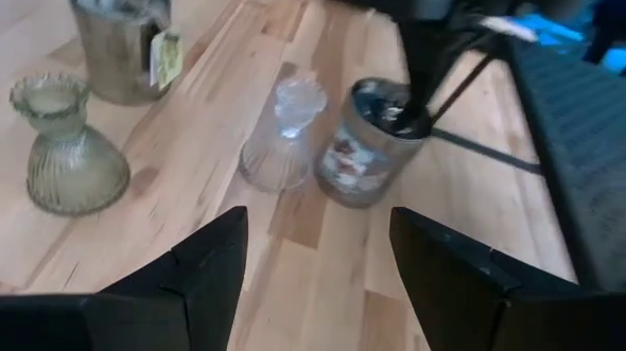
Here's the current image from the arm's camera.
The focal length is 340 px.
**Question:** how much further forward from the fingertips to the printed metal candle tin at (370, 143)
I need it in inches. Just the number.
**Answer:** 6.2

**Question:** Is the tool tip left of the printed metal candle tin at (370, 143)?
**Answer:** Yes.

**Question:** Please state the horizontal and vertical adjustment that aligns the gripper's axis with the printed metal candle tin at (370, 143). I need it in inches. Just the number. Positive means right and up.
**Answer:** [2.0, -1.0]

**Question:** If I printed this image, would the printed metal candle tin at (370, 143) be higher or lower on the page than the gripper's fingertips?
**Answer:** Higher.

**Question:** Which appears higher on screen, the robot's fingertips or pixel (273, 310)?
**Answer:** The robot's fingertips.

